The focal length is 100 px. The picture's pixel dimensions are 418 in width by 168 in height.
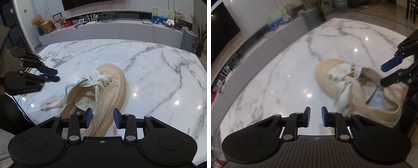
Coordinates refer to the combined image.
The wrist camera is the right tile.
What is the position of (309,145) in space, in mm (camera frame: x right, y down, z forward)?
(-4, 35, 49)

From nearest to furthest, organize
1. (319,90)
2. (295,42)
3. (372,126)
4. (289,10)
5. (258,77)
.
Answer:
(372,126) → (319,90) → (258,77) → (295,42) → (289,10)

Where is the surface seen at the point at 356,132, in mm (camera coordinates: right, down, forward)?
(34, 39, 70)

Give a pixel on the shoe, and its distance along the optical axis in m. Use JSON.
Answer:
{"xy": [330, 80], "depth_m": 0.207}

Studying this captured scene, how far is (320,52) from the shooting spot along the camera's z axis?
0.380 m

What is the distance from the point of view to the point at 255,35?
1193 millimetres

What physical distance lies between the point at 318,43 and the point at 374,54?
25.8 cm

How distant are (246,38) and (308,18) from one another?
1014mm

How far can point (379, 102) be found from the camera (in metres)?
0.201

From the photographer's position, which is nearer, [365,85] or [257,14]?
[365,85]

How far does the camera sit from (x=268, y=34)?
1.253 meters

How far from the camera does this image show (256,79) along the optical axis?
43.8cm

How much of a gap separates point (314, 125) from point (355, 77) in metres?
0.152

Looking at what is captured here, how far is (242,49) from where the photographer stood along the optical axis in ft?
3.797

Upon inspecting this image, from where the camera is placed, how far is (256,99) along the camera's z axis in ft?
1.156

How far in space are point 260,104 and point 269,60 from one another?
122.1 cm

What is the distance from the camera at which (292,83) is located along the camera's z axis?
13.09 inches

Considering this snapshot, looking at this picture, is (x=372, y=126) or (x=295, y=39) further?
(x=295, y=39)
